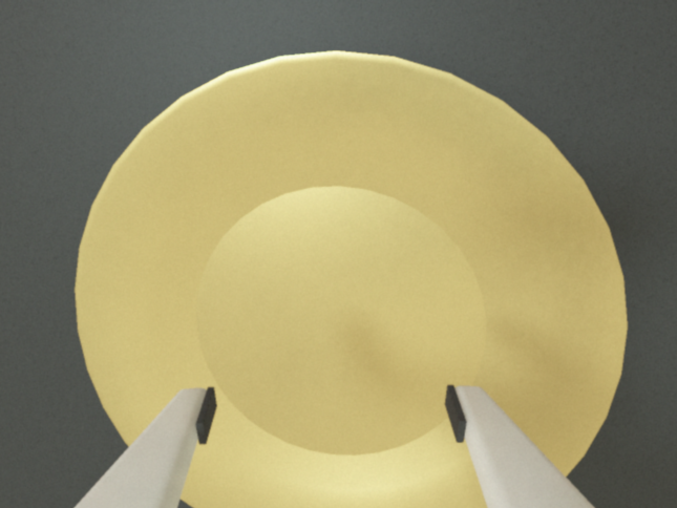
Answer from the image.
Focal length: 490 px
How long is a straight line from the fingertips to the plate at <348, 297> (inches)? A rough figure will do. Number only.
5

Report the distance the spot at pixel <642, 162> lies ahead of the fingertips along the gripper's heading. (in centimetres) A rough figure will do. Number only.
11

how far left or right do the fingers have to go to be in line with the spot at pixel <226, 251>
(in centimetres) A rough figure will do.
left: 5

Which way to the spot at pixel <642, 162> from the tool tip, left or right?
right

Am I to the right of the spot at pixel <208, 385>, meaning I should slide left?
yes

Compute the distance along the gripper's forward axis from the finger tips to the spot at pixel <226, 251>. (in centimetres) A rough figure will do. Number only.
12

